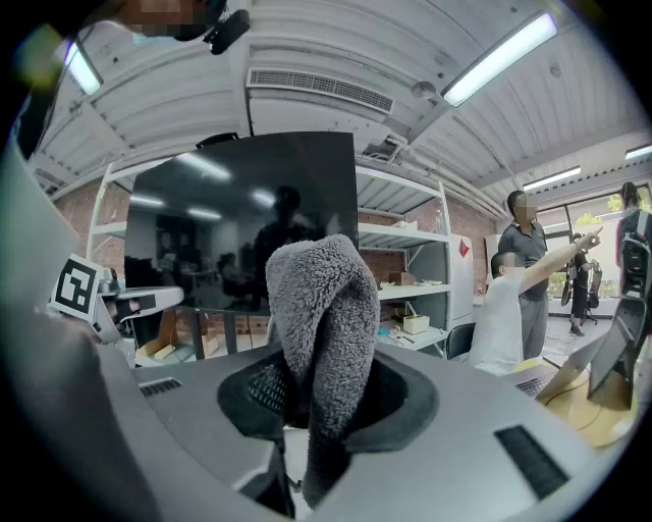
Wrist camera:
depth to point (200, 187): 53 cm
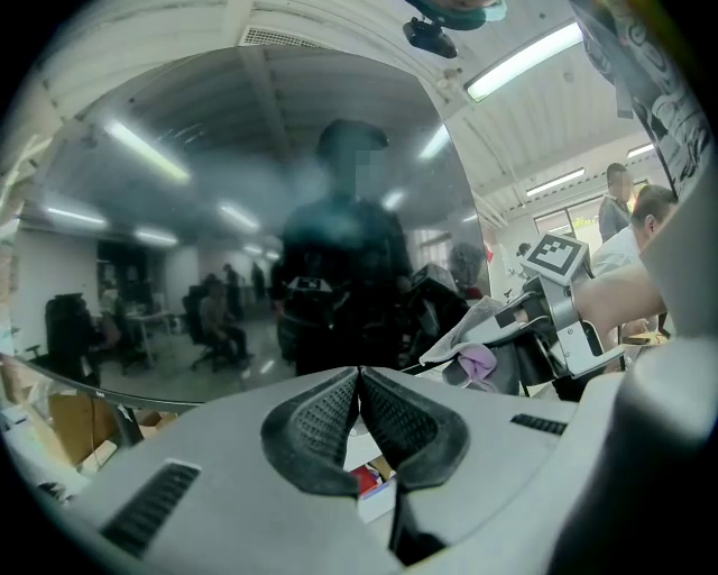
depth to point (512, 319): 16 cm
